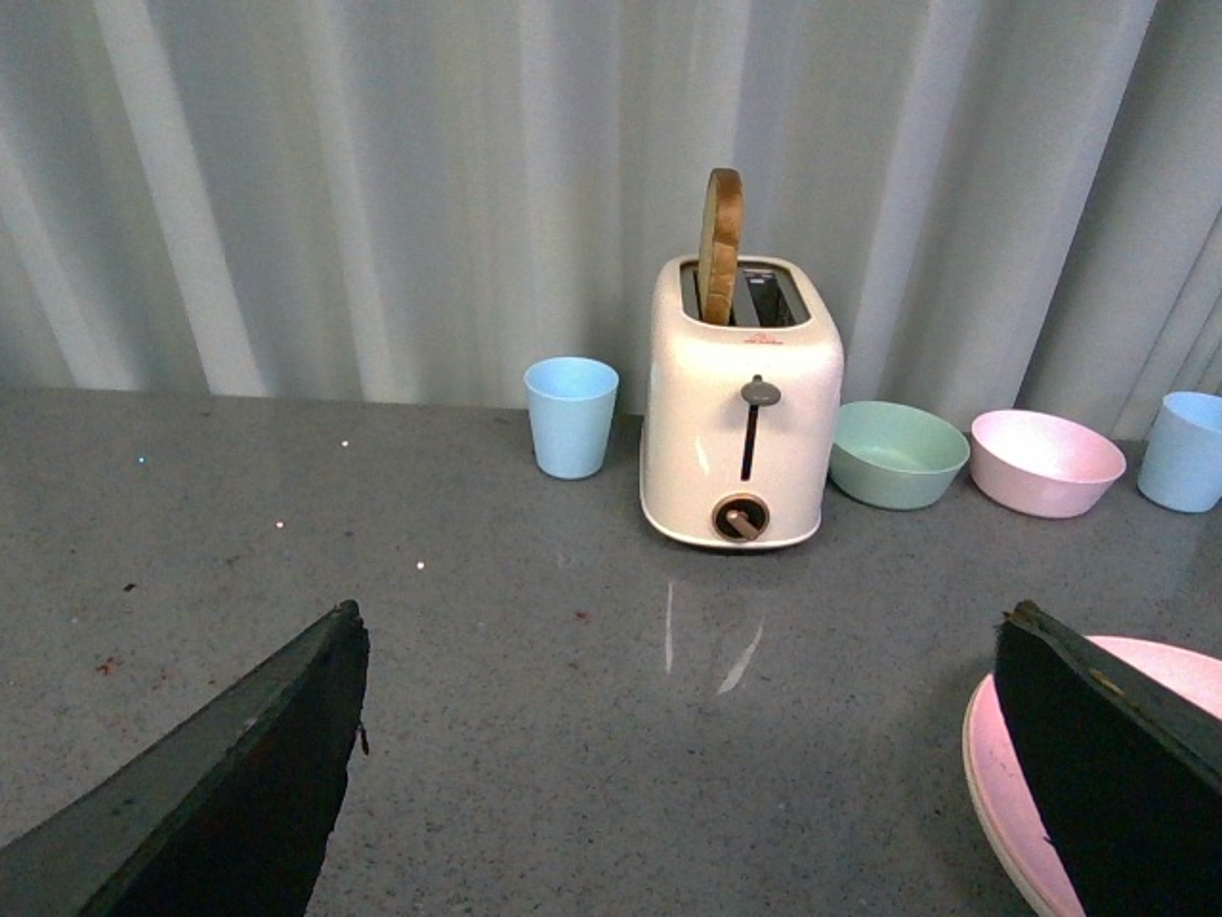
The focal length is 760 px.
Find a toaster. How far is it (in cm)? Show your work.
Location: (745, 392)
Edges: (649, 396), (837, 410)
Size in the image = √((837 − 649)² + (410 − 396)²) = 189 px
Physical size ≈ 12.8 cm
Depth = focal length × physical size / size in the image = 760 × 12.8 / 189 = 51.5 cm
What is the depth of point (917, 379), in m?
0.757
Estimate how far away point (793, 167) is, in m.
0.669
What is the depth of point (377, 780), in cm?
39.9
